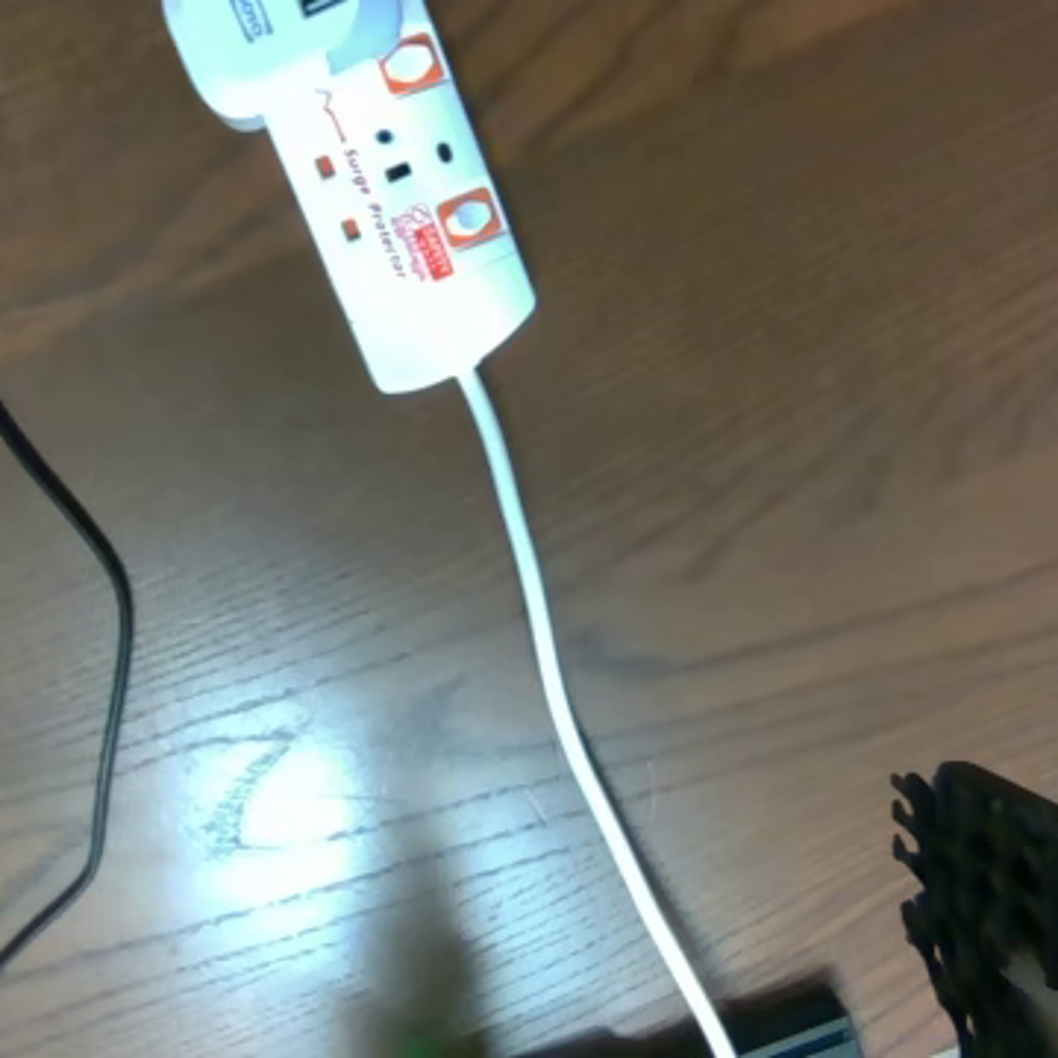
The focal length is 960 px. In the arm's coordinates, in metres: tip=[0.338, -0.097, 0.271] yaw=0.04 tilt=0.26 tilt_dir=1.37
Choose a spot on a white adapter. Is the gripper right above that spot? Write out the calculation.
White adapter: pixel (310, 69)
Spot straight below the gripper: (360, 486)
Gap right in the picture ≈ -0.016 m
Gap up in the picture ≈ 0.137 m
Picture right, in the arm's axes = (cos(yaw), sin(yaw)) = (cos(0.04), sin(0.04)) = (0.999, 0.040)
Picture up, in the arm's axes = (-sin(yaw), cos(yaw)) = (-0.040, 0.999)
Move = gap right * picture right + gap up * picture up = -0.016 * (0.999, 0.040) + 0.137 * (-0.040, 0.999) = (-0.021, 0.136) m
Target = tip + move = (0.338, -0.097) + (-0.021, 0.136) = (0.317, 0.039) m
Distance to move = sqrt((-0.021)^2 + 0.136^2) = 0.138 m
Lined up (within 0.02 m)? 0.138 >= 0.02, so no
